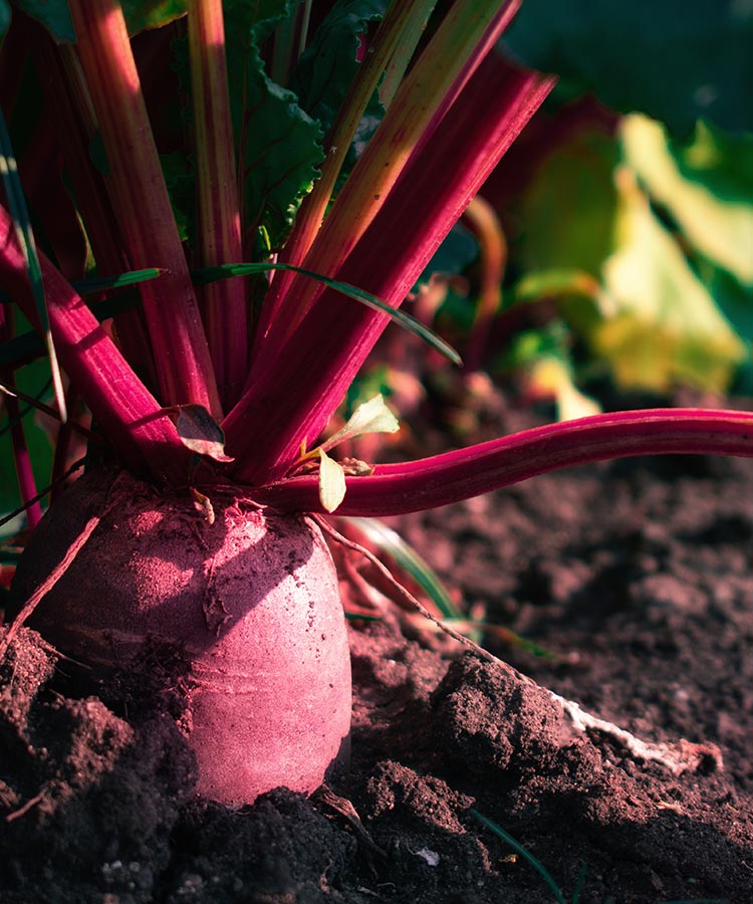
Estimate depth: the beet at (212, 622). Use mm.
346
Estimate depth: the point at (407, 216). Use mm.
328
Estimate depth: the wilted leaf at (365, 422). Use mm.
360
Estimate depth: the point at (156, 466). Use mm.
355
